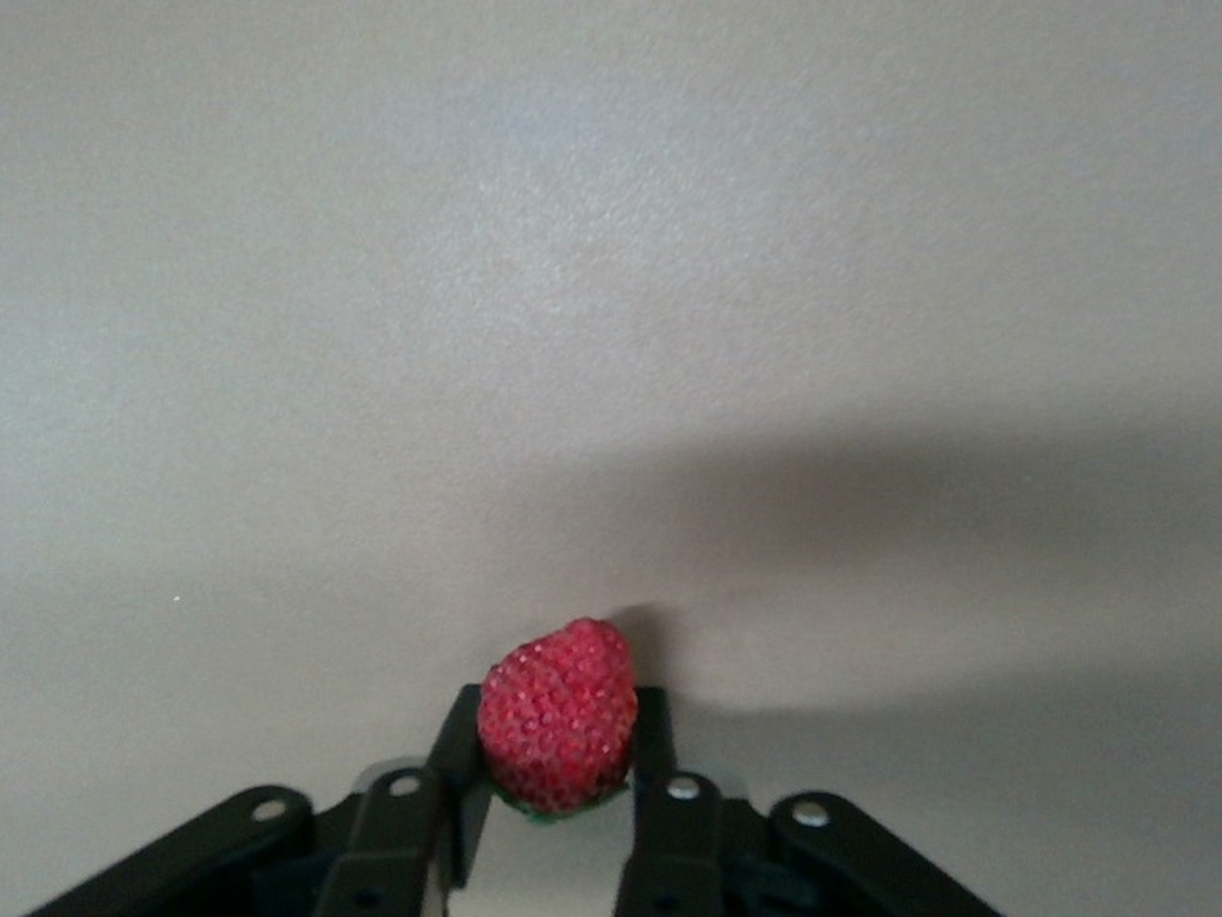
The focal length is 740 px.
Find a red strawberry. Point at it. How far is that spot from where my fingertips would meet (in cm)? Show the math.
Where the fingertips would meet: pixel (567, 730), depth ≈ 16.4 cm
Red strawberry: pixel (558, 736), depth ≈ 13.0 cm
Ahead = object depth − fingertip depth = 13.0 − 16.4 = -3.4 cm
Right of the fingertips ≈ 0.1 cm
Down from the fingertips ≈ -1.1 cm
Straight-line distance = √(ahead² + right² + down²) = √((-3.4)² + 0.1² + (-1.1)²) = 3.6 cm
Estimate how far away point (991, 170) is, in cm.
12.9
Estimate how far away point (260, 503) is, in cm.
16.7
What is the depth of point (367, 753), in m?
0.171
